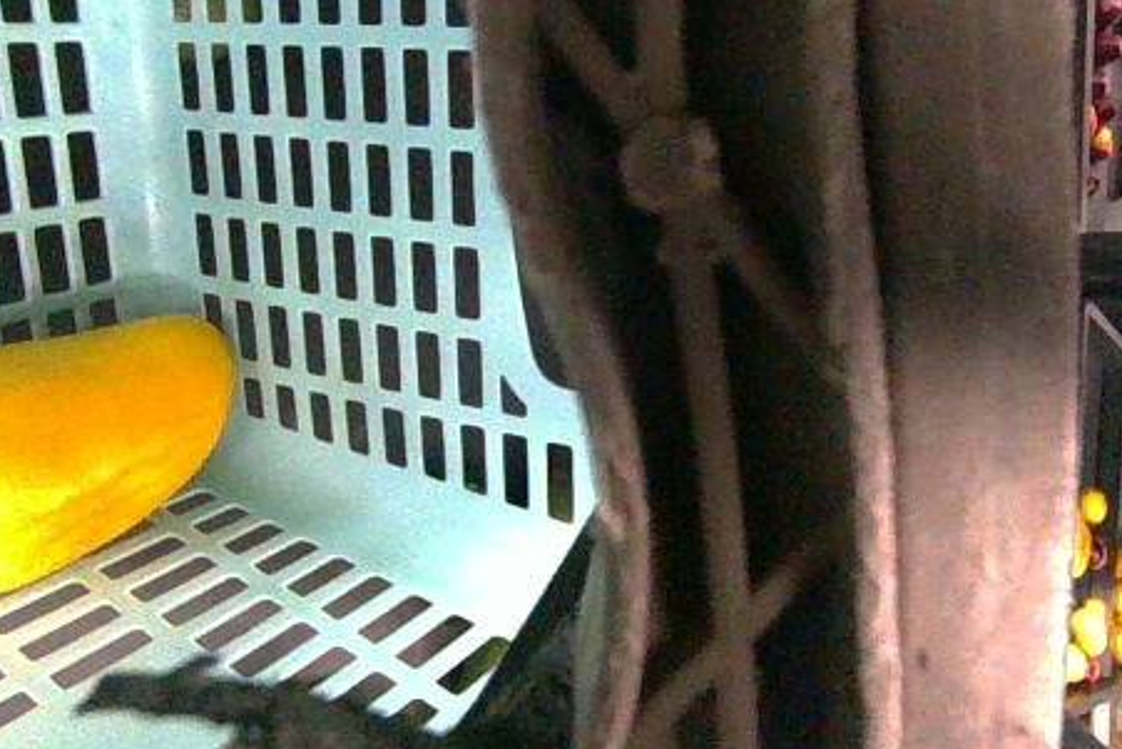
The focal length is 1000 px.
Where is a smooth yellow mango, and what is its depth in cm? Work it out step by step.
Pixel: (18, 456)
Edges: (5, 346), (60, 566)
Size in the image = √((60 - 5)² + (566 - 346)²) = 227 px
True size ≈ 6.1 cm
Distance from the camera = focal length × true size / size in the image = 1000 × 6.1 / 227 = 26.9 cm
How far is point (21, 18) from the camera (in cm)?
28.2
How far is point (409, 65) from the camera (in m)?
0.274
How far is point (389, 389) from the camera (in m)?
0.306
